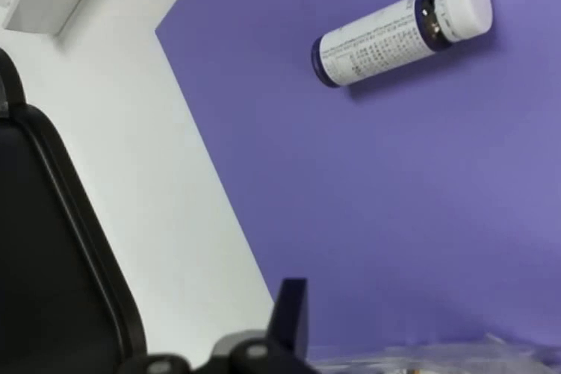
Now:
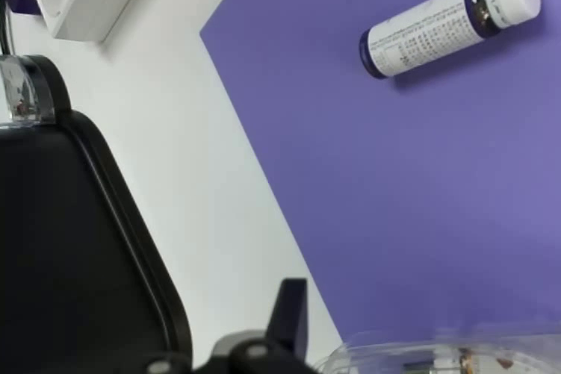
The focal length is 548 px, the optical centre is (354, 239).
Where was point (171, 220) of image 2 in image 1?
[126, 222]
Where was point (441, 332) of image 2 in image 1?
[391, 347]
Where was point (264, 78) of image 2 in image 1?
[219, 80]
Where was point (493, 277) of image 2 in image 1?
[444, 292]
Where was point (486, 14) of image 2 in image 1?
[437, 27]
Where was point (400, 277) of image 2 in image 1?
[353, 289]
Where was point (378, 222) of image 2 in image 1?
[332, 232]
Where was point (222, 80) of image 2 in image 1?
[177, 80]
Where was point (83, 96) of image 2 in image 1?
[38, 90]
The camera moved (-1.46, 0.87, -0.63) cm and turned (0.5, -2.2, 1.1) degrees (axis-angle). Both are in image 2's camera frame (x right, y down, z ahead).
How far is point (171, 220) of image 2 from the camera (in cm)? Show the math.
Same point in image 1: (126, 222)
Lens distortion: small
Without the rotation = (126, 222) rotated by (-0.5, 2.2, -1.1) degrees = (150, 231)
Parallax in x = 150 - 171 = -21 px
Pixels from centre = 150 - 354 = -204 px
Depth = (focal length * move right - pixels from centre * move ahead) / parallax = (548 * (-1.46) - (-204) * (-0.63)) / (-21) = (-800.08 - 128.52) / (-21) = -928.6 / (-21) = 44.2 cm
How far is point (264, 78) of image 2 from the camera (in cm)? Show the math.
Same point in image 1: (219, 80)
Lens distortion: small
Without the rotation = (219, 80) rotated by (-0.5, 2.2, -1.1) degrees = (238, 89)
Parallax in x = 238 - 264 = -26 px
Pixels from centre = 238 - 354 = -116 px
Depth = (focal length * move right - pixels from centre * move ahead) / parallax = (548 * (-1.46) - (-116) * (-0.63)) / (-26) = (-800.08 - 73.08) / (-26) = -873.16 / (-26) = 33.6 cm
